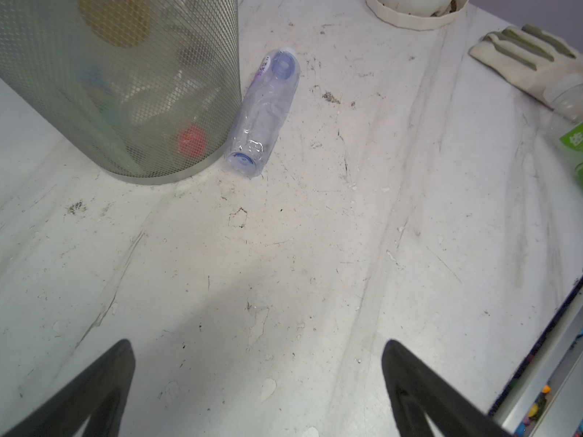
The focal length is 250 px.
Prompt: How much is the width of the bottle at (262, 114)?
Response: ~5.3 centimetres

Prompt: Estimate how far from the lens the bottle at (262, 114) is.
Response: ~27.2 centimetres

